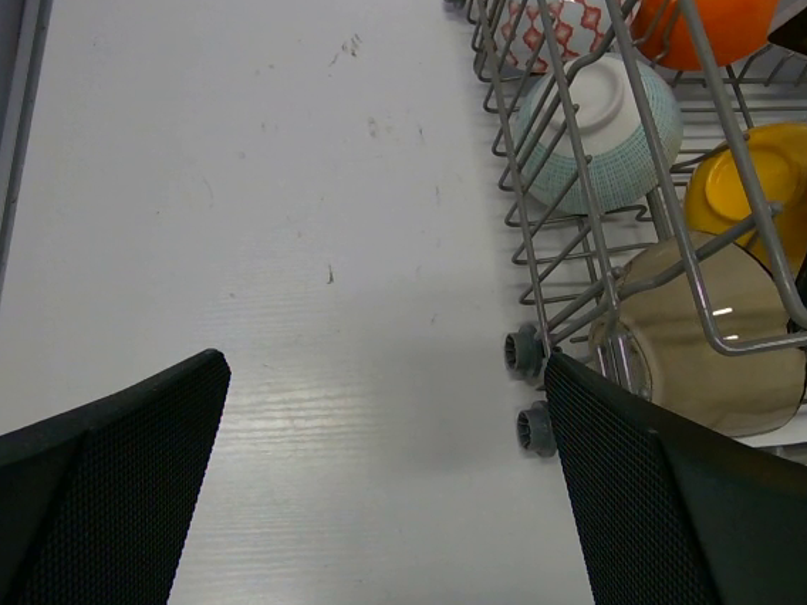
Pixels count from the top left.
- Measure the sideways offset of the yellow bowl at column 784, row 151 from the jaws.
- Right 23.0 centimetres.
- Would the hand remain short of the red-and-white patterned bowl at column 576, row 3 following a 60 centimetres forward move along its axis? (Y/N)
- N.
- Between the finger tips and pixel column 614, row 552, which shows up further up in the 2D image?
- The finger tips.
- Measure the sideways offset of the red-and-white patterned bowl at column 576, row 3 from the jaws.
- Right 11.7 centimetres.
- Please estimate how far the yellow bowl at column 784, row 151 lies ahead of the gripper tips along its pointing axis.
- Around 19.9 centimetres.
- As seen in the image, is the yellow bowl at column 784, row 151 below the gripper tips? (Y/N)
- N.
